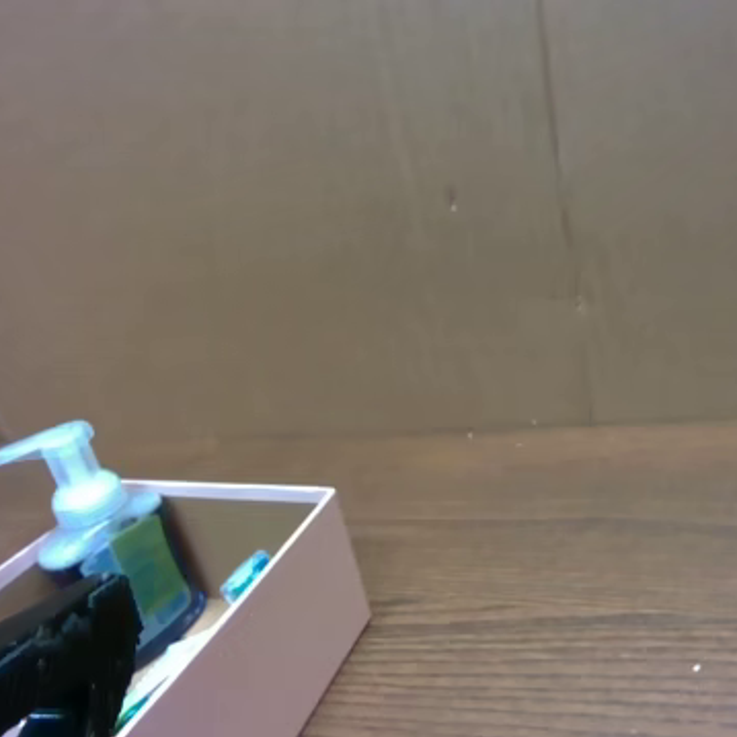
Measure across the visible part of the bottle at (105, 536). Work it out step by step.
Actual size ≈ 17.5 cm
Opposite edges: (13, 444), (191, 623)
Apparent size = √((191 - 13)² + (623 - 444)²) = 252 px
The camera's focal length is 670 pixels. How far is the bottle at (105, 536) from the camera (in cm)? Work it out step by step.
Depth = focal length × actual size / apparent size = 670 × 17.5 / 252 = 46.5 cm
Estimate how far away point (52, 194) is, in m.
0.734
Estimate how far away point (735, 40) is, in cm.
49.0
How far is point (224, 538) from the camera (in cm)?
47.5
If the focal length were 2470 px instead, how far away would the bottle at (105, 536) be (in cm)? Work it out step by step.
Depth = focal length × actual size / apparent size = 2470 × 17.5 / 252 = 171.5 cm
